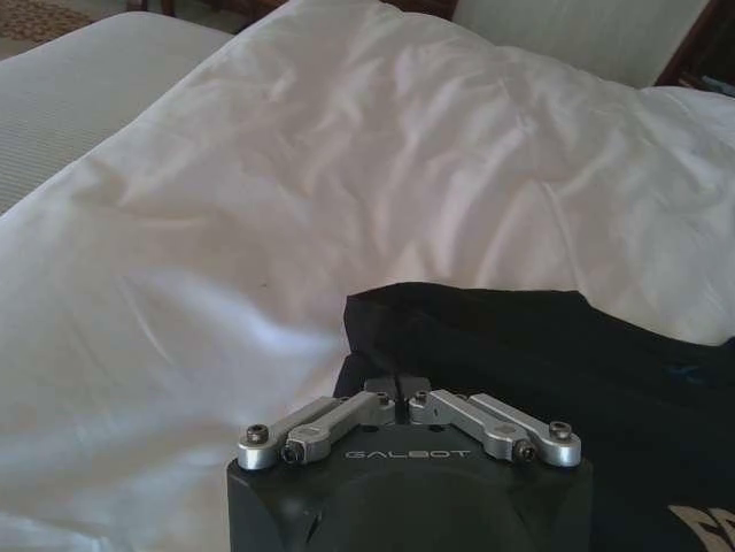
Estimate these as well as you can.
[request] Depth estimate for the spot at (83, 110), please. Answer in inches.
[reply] 30.8 in
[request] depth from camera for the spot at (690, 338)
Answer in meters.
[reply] 0.434 m
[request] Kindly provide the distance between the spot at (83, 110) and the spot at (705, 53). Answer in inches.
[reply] 141.2 in
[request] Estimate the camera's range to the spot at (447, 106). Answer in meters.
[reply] 0.725 m
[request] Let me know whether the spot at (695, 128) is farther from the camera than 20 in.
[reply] yes
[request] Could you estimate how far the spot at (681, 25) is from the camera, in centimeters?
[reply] 290.8 cm
